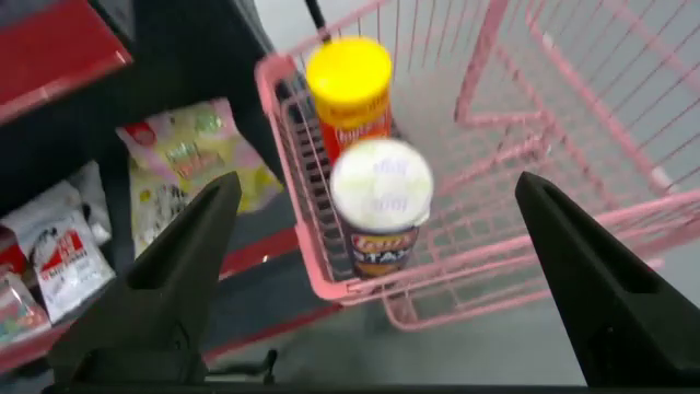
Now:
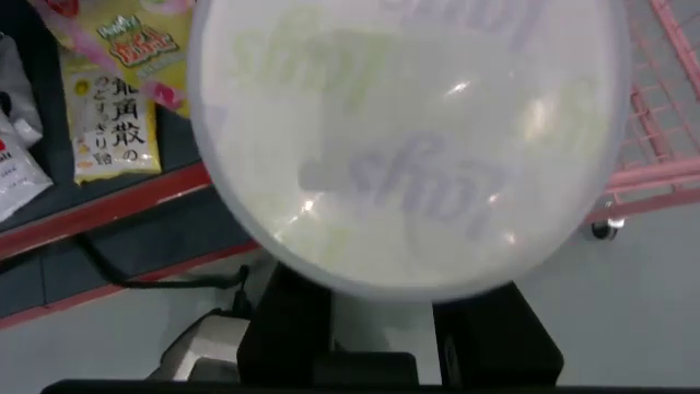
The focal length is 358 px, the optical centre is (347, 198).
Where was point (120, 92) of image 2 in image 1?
[175, 197]
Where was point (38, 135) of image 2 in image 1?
[108, 235]
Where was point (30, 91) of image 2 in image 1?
[104, 201]
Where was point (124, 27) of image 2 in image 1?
[185, 151]
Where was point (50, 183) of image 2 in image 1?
[113, 275]
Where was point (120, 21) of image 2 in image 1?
[183, 147]
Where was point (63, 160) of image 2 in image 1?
[125, 255]
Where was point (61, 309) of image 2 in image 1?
out of view
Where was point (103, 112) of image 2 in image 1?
[161, 213]
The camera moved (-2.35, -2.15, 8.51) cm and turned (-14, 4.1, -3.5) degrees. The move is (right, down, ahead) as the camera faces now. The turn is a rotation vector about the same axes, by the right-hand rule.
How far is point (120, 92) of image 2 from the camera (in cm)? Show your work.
In image 1: (175, 197)
Lens distortion: small
With the camera's turn undone = (175, 197) rotated by (14, -4.1, 3.5) degrees = (138, 94)
Parallax in x = 138 - 120 = 18 px
Pixels from centre = 138 - 347 = -209 px
Depth = (focal length * move right - pixels from centre * move ahead) / parallax = (358 * (-2.35) - (-209) * 8.51) / 18 = (-841.3 - (-1778.59)) / 18 = 937.29 / 18 = 52.1 cm
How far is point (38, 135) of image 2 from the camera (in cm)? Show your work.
In image 1: (108, 235)
Lens distortion: small
With the camera's turn undone = (108, 235) rotated by (14, -4.1, 3.5) degrees = (67, 130)
Parallax in x = 67 - 38 = 29 px
Pixels from centre = 67 - 347 = -280 px
Depth = (focal length * move right - pixels from centre * move ahead) / parallax = (358 * (-2.35) - (-280) * 8.51) / 29 = (-841.3 - (-2382.8)) / 29 = 1541.5 / 29 = 53.2 cm
